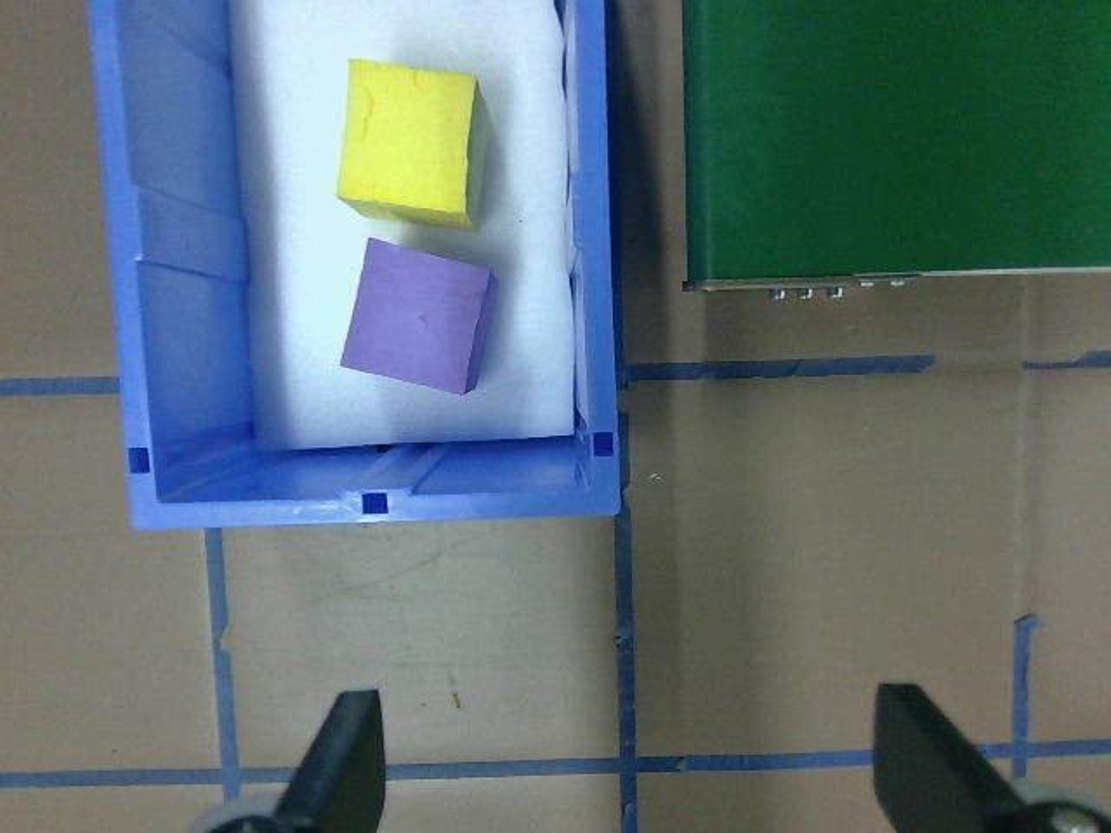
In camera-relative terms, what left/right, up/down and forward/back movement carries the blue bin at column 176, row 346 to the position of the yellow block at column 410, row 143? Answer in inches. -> 4.0 inches to the right / 3.6 inches up / 0.4 inches forward
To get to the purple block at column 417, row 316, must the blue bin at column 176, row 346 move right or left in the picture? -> right
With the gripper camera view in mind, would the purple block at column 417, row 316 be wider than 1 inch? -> yes
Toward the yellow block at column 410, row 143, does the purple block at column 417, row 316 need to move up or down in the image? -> up
